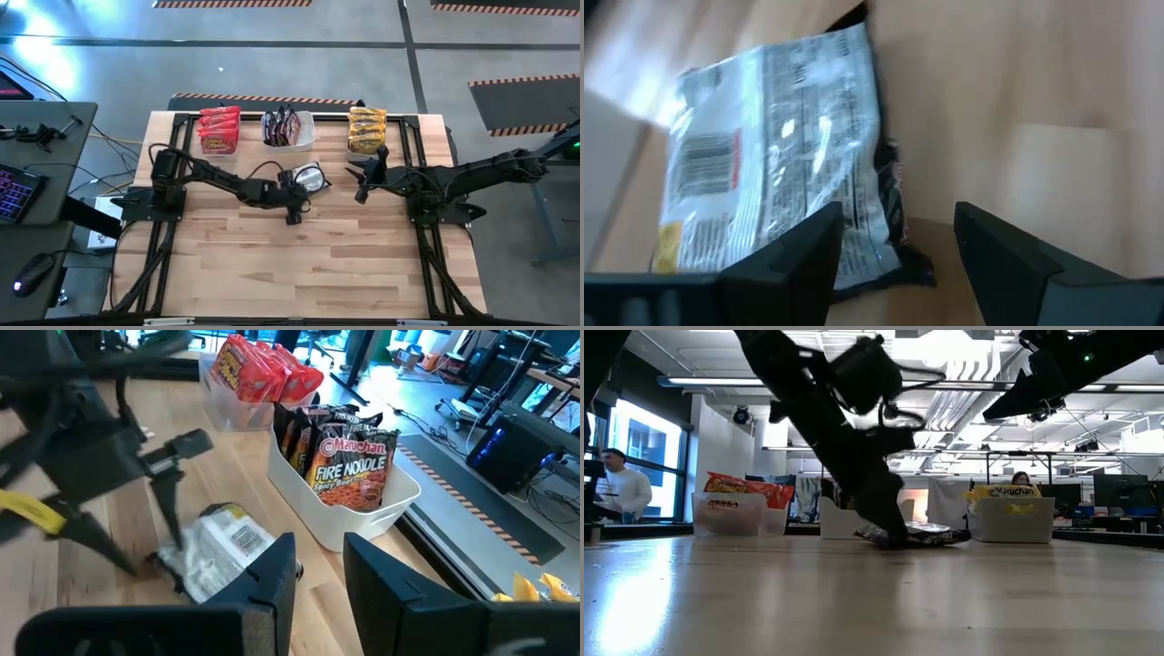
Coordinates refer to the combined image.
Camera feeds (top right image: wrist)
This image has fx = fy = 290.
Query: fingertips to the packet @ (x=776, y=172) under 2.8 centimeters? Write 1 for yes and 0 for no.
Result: 0
